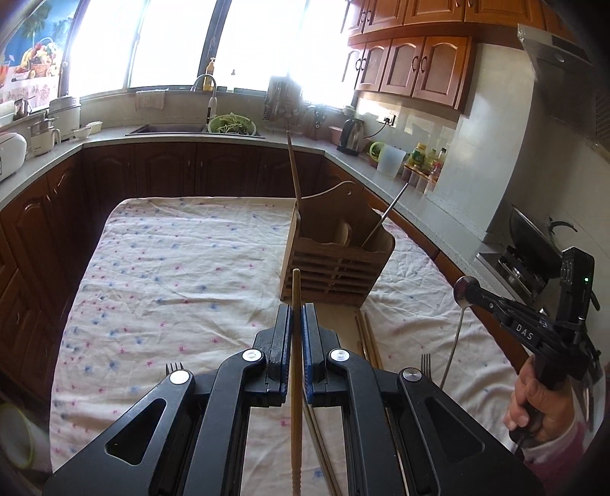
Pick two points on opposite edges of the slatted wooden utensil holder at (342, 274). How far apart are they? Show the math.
Actual span ≈ 19.2 cm
Edges: (333, 303), (346, 181)
Span in pixels = √((346 - 333)² + (303 - 181)²) = 123 px
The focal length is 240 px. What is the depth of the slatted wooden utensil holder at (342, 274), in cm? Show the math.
Depth = focal length · actual span / span in pixels = 240 · 19.2 / 123 = 37.5 cm
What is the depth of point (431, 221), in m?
0.709
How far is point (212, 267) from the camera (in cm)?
38.9
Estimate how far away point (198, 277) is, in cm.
36.2
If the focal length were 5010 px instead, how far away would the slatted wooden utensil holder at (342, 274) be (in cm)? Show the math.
Depth = focal length · actual span / span in pixels = 5010 · 19.2 / 123 = 782.0 cm
